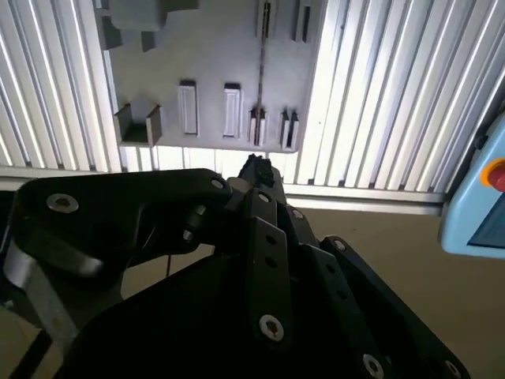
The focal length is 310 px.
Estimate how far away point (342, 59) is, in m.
0.322
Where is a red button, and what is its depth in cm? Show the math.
Location: (497, 175)
Edge pixels: (496, 167), (496, 189)
Apparent size = 189 - 167 = 22 px
True size ≈ 2.3 cm
Depth = focal length × true size / apparent size = 310 × 2.3 / 22 = 32.4 cm
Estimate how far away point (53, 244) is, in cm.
6.4
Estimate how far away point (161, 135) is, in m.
0.355
